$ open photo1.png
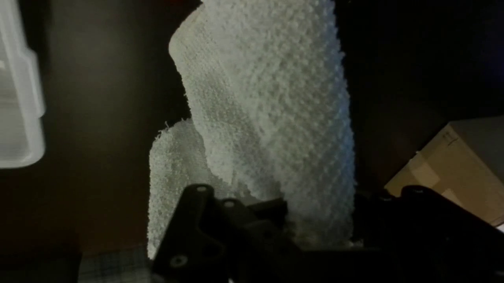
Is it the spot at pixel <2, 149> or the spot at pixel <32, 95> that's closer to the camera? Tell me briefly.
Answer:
the spot at pixel <32, 95>
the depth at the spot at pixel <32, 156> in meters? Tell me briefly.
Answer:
Close to 0.358 m.
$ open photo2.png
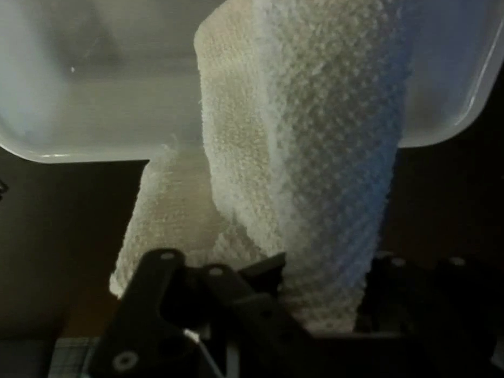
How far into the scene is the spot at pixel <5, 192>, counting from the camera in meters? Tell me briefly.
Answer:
Maybe 0.538 m.
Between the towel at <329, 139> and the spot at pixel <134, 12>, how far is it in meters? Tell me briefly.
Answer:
That's roughly 0.262 m.
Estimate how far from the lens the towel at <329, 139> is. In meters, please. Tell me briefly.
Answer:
Depth: 0.129 m.
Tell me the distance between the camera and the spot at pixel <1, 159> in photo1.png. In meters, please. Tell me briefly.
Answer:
Close to 0.343 m.
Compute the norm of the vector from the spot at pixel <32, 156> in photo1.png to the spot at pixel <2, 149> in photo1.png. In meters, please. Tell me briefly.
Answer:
Approximately 0.031 m.
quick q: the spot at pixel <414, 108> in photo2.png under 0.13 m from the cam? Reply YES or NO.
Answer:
NO
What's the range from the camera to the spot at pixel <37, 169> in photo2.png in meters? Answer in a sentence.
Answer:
The spot at pixel <37, 169> in photo2.png sits about 0.497 m away.
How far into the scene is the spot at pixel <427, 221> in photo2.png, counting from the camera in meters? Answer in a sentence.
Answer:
The spot at pixel <427, 221> in photo2.png sits about 0.529 m away.
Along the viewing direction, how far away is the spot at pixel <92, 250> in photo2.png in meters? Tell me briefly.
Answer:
That's 0.654 m.
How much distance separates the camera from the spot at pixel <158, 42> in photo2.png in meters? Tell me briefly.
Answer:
It's roughly 0.343 m from the lens.
